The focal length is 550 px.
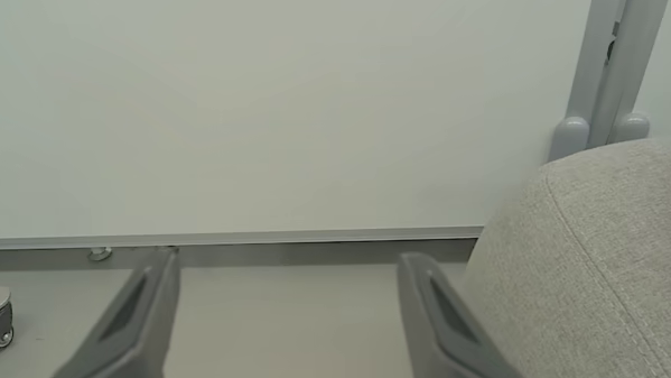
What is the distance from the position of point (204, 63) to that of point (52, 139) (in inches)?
9.23

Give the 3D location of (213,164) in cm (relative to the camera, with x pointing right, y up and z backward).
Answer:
(-16.1, 3.2, -71.2)

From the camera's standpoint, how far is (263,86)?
0.660m

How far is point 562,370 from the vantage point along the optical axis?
1.023ft

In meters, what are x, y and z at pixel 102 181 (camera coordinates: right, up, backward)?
(-0.317, 0.011, -0.719)

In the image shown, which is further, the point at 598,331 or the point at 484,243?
the point at 484,243

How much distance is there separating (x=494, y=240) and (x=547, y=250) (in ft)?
0.212

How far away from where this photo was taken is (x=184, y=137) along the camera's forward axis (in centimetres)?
68.9

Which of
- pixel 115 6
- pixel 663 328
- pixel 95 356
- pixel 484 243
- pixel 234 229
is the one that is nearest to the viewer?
pixel 95 356

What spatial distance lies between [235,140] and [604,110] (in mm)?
443

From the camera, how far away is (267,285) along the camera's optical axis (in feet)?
2.594

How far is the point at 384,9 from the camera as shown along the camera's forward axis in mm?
619

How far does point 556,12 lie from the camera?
63.0 cm

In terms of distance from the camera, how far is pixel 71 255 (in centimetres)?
85.8

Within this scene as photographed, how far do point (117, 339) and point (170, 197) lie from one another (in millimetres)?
684

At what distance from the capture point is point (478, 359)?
8.2 centimetres

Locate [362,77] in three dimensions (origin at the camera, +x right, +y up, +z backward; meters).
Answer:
(0.030, 0.129, -0.659)

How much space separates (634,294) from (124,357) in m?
0.297

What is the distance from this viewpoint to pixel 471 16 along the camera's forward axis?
2.061 ft

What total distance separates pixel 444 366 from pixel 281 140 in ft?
2.057

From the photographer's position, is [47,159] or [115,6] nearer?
[115,6]

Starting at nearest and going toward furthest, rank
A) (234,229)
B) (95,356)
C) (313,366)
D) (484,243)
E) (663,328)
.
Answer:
(95,356) → (663,328) → (484,243) → (313,366) → (234,229)

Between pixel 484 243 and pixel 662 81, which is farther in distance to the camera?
pixel 662 81
